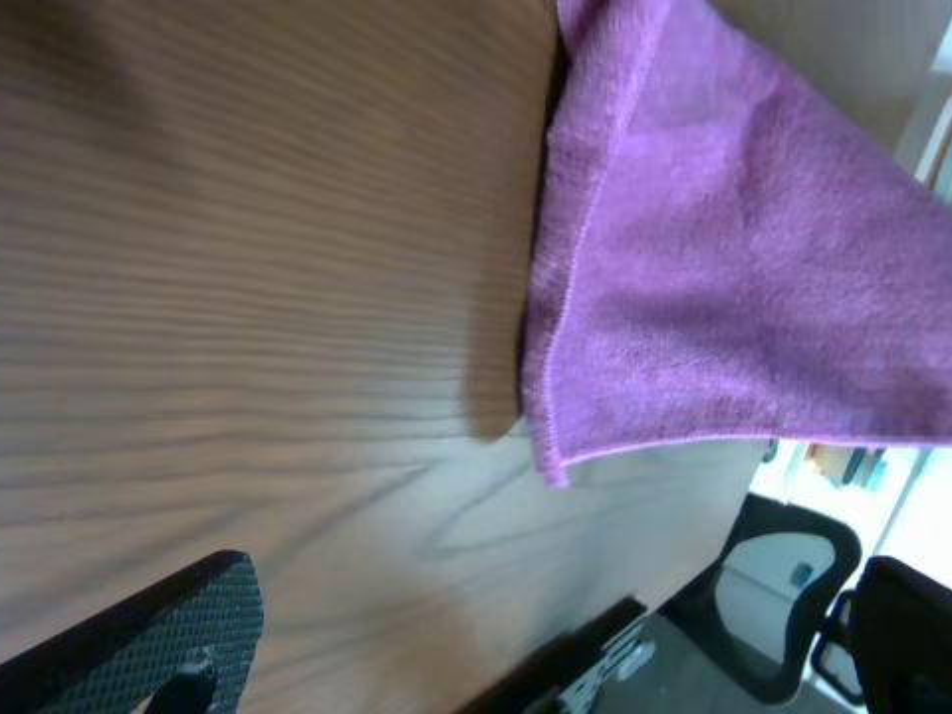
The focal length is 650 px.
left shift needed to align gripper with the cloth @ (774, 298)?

nope

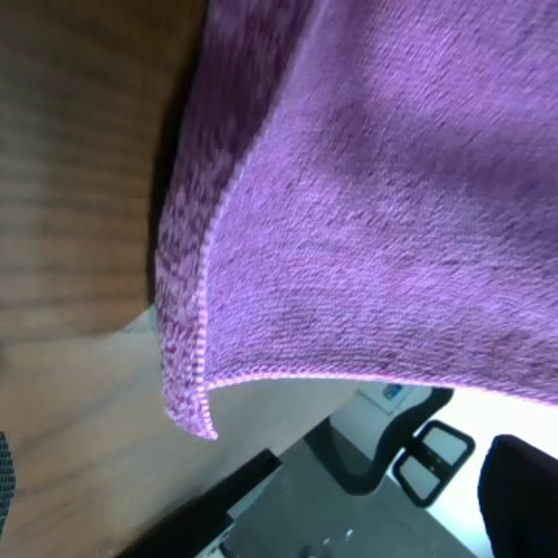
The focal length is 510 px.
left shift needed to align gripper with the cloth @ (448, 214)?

nope

